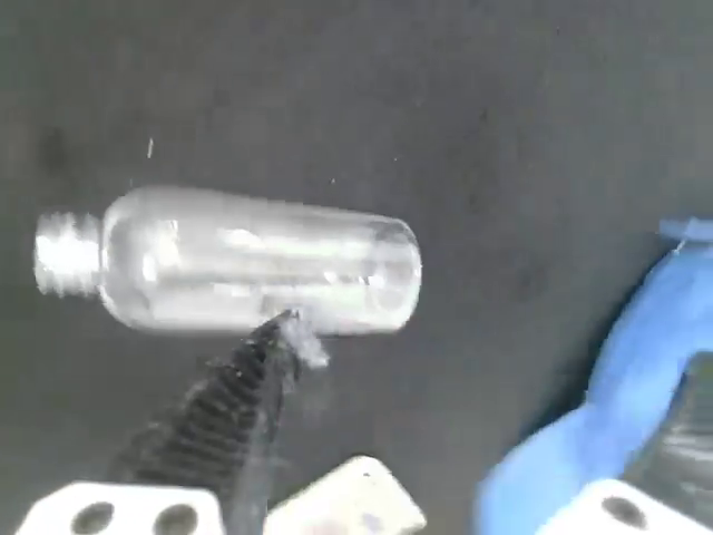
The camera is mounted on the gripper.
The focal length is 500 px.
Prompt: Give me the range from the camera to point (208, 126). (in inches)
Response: ~6 in

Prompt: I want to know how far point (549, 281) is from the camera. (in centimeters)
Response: ~25 cm

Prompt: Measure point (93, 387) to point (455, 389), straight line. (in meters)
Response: ~0.17 m

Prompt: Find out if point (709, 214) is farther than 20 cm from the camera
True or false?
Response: true

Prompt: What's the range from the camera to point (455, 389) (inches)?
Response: ~10 in

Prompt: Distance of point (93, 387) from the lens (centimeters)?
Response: ~18 cm

